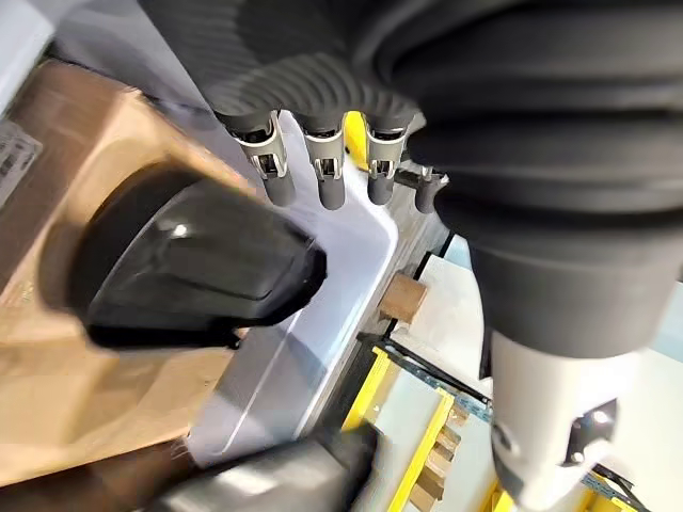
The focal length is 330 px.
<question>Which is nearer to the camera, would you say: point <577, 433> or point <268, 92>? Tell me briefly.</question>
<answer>Looks like point <577, 433>.</answer>
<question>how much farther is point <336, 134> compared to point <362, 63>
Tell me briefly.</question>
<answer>3.3 in behind.</answer>
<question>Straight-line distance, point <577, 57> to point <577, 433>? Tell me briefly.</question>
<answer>approx 2.5 in</answer>
